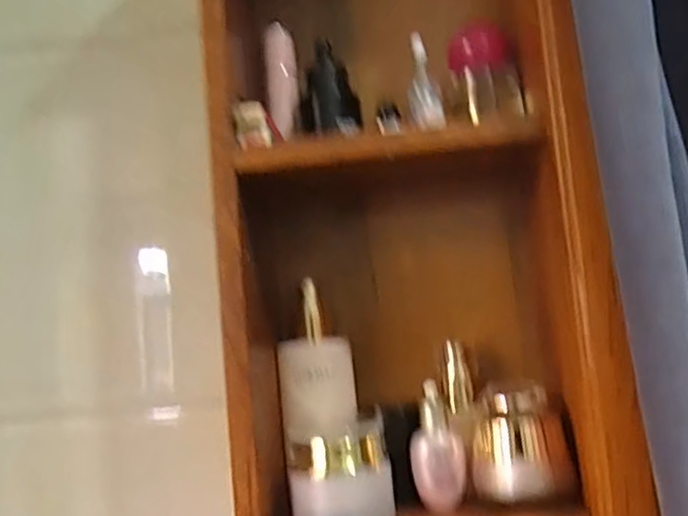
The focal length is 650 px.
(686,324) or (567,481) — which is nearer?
(686,324)

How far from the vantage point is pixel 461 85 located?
1.457 ft

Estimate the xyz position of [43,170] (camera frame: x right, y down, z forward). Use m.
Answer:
(-0.307, -0.089, 0.683)

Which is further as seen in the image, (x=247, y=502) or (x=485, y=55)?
(x=485, y=55)

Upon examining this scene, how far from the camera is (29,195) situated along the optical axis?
0.673m

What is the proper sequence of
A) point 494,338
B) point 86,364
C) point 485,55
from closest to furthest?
point 485,55
point 494,338
point 86,364

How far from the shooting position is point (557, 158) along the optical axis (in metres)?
0.363

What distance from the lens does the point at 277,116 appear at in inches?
19.17

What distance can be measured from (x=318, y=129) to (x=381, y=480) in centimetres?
23.8

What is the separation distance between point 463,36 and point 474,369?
230 mm

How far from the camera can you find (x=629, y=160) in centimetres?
32.5

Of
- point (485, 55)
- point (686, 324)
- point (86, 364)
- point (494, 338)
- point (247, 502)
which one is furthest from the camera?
point (86, 364)

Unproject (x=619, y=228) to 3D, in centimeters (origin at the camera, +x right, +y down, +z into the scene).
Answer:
(14.2, -1.5, 33.0)

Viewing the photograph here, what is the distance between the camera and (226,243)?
39.3cm

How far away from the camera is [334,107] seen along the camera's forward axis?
0.466 metres

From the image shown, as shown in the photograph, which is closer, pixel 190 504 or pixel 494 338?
pixel 494 338

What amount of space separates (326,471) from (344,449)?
1.6 cm

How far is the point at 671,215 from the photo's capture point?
0.317m

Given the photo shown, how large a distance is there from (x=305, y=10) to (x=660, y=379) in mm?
370

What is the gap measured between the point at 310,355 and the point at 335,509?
0.354 feet

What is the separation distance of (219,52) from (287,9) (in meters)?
0.121

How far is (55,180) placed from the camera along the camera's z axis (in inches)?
27.03

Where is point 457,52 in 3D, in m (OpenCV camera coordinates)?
(0.078, -0.142, 0.445)
